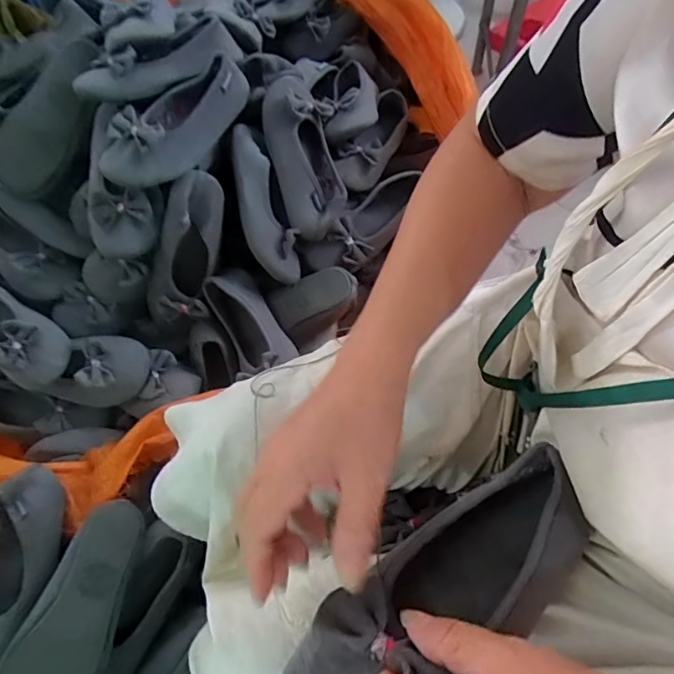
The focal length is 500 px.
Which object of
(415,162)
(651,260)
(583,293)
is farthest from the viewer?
(415,162)

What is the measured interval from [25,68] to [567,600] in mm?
1174

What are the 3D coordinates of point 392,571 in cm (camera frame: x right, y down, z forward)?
(3.4, 14.2, 30.2)

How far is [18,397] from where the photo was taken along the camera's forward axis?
0.77 meters

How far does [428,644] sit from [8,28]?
1.65 meters

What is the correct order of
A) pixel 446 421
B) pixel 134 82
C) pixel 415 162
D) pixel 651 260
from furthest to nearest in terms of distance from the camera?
1. pixel 415 162
2. pixel 134 82
3. pixel 446 421
4. pixel 651 260

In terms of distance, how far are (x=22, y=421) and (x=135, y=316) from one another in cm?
23.2

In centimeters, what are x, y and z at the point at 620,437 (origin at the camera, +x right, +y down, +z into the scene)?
(15.4, 5.5, 27.0)

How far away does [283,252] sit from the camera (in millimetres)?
704

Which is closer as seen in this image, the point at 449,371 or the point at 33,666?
the point at 449,371

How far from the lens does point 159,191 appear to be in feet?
2.27

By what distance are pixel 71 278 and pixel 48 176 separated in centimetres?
17.5

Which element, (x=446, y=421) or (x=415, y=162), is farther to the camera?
(x=415, y=162)

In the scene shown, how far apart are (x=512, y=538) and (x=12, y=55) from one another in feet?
3.72

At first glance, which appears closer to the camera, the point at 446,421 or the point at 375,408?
the point at 375,408

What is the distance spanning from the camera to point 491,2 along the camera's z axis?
1178mm

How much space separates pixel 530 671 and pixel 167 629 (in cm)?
53.6

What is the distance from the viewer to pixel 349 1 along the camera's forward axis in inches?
36.83

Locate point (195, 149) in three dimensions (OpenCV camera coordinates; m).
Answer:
(-0.199, -0.263, 0.700)

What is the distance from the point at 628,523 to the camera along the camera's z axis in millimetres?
252

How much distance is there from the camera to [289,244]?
706mm

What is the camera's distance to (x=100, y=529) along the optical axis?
579 mm

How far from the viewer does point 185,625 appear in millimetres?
605
